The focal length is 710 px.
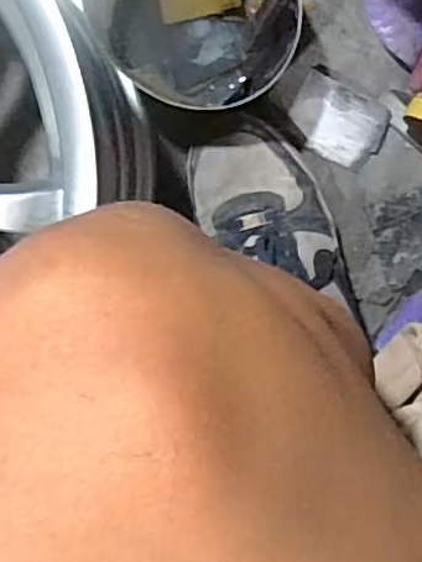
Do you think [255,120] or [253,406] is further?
[255,120]

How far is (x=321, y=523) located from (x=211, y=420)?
0.038 meters

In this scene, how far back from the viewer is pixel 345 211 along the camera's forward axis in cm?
60.3

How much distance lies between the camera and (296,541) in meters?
0.157

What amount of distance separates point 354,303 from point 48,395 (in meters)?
0.505

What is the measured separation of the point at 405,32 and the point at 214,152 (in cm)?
18.8

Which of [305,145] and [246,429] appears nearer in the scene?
[246,429]

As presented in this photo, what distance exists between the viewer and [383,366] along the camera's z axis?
1.470ft

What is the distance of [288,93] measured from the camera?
1.917 ft

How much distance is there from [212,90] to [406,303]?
25.1 centimetres

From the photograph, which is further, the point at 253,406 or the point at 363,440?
the point at 363,440

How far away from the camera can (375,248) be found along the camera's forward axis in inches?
23.96

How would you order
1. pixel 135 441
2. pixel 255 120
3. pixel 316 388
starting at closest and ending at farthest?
pixel 135 441 < pixel 316 388 < pixel 255 120

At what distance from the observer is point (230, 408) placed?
0.497 ft

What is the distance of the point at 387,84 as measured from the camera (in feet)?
1.873

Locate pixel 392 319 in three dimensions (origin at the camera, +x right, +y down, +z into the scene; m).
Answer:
(0.160, 0.033, 0.627)

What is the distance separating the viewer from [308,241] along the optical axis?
563mm

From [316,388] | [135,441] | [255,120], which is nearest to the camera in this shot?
[135,441]

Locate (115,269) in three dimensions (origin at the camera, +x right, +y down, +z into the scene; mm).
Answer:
(-20, -3, 157)

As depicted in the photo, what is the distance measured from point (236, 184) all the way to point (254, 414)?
1.357 ft

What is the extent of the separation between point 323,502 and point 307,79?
18.48 inches

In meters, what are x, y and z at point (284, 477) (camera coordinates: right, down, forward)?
(0.016, 0.040, 0.157)

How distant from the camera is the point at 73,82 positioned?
0.397 meters
